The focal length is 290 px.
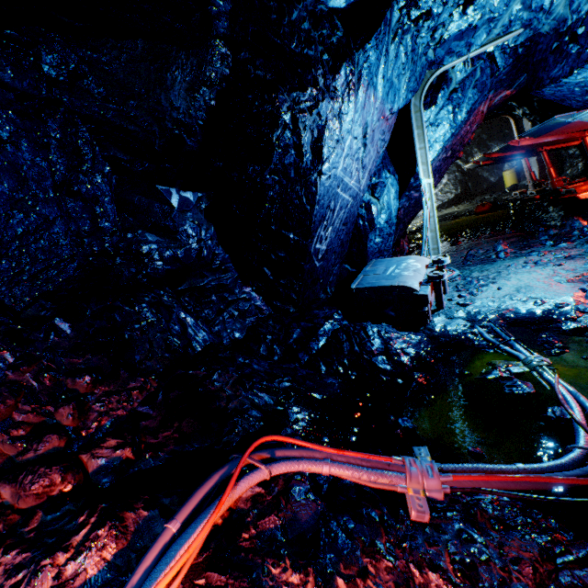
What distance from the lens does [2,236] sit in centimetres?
203

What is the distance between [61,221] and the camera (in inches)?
87.4

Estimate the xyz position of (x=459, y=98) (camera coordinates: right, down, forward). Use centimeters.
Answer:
(293, -345, 520)

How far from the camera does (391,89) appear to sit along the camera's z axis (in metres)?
4.39

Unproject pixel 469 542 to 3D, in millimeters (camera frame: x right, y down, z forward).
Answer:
(919, 1298, 1535)

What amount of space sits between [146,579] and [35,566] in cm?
54

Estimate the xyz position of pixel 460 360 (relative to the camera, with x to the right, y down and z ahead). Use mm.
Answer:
(1936, 773, 3414)

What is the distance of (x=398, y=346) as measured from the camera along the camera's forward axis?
3660 millimetres

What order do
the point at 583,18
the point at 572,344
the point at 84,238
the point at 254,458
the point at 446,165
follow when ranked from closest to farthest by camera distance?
the point at 254,458 → the point at 84,238 → the point at 572,344 → the point at 583,18 → the point at 446,165

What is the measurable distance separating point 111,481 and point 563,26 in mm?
7590

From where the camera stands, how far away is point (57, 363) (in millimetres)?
2143

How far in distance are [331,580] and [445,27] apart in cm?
604

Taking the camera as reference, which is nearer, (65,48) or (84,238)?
(65,48)

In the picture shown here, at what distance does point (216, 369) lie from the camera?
2.79 m

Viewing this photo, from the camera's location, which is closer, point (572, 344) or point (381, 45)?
point (572, 344)

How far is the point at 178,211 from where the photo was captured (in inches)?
123

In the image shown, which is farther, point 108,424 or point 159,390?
point 159,390

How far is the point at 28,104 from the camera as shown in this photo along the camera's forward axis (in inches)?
76.3

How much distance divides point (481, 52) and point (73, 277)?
682 centimetres

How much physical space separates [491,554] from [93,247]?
3298 millimetres

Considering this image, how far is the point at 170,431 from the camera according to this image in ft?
7.48

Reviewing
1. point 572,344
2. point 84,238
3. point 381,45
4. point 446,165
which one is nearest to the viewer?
point 84,238

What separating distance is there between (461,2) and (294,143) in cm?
315
